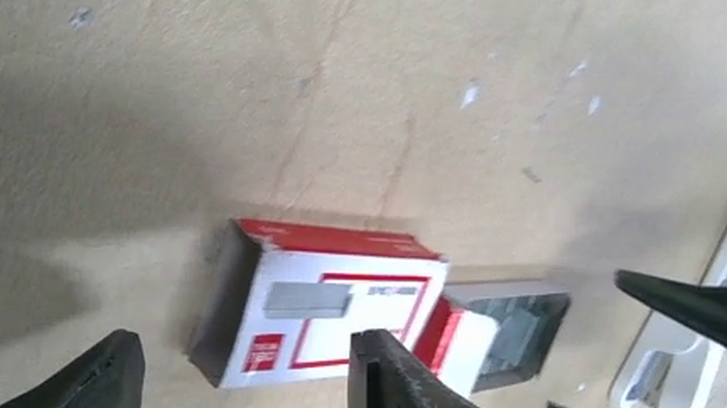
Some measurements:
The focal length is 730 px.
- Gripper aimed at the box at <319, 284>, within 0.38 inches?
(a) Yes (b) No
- (b)
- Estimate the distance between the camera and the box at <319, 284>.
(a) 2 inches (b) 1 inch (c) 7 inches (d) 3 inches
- (c)
